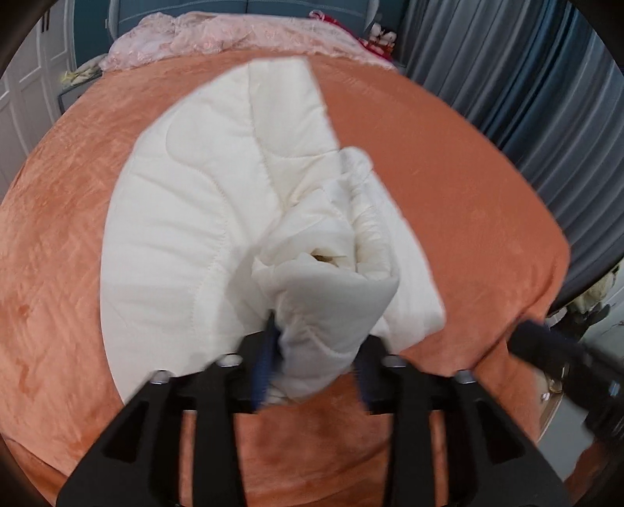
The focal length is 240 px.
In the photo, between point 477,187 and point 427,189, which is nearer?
point 427,189

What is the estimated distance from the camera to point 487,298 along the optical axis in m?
0.286

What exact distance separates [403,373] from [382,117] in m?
0.646

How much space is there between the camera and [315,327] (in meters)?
0.083

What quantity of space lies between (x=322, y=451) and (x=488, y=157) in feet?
3.065

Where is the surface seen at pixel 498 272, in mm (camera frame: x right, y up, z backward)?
(318, -32, -322)

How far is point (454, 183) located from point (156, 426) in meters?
0.560

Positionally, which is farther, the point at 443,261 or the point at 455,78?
the point at 455,78

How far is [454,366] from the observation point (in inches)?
8.73

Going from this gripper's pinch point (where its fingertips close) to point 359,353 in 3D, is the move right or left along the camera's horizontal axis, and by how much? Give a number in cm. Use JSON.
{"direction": "right", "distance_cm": 1.8}

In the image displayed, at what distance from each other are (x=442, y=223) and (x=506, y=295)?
0.557 ft

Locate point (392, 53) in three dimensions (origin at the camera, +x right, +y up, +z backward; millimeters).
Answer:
(710, 1783, -1498)

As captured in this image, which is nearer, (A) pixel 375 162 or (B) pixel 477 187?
(A) pixel 375 162

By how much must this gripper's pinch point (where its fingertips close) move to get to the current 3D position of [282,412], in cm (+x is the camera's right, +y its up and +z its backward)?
(-2.5, -10.1, -4.3)

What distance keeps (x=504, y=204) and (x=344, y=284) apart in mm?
639

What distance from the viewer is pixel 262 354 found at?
0.260 feet

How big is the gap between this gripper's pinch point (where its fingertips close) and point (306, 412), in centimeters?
11.4

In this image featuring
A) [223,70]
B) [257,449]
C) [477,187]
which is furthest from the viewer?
[223,70]

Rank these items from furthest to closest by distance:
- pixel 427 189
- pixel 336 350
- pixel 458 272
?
pixel 427 189
pixel 458 272
pixel 336 350

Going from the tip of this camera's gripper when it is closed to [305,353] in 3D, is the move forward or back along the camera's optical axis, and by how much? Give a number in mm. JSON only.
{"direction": "back", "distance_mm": 43}

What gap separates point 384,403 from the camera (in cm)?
6.2

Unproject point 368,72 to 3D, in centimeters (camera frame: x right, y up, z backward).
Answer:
(26.7, 86.3, -89.0)

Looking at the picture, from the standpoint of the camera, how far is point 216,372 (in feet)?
0.221

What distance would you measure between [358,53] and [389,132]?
1.029 meters

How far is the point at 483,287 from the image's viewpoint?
11.62 inches

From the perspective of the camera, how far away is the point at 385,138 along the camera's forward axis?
0.473m

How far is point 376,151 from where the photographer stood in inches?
16.80
